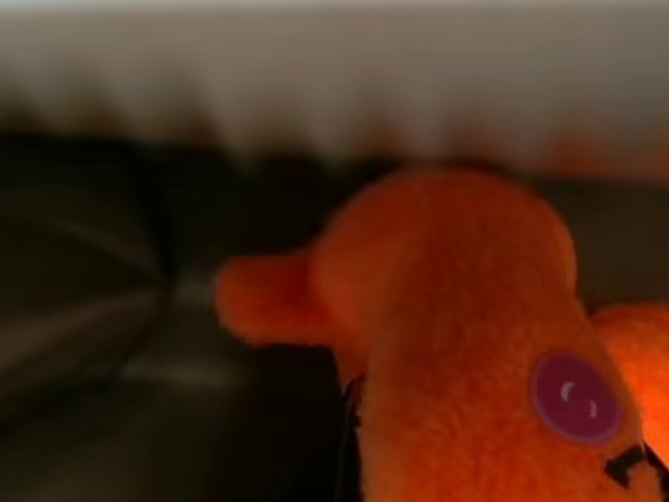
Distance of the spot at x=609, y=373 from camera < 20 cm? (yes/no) yes
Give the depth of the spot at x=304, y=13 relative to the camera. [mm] 101 mm
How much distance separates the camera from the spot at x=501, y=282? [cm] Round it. 9 cm
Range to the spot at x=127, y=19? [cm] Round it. 11 cm
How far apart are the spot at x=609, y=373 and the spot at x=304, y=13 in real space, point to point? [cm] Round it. 6 cm
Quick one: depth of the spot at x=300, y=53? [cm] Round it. 11 cm
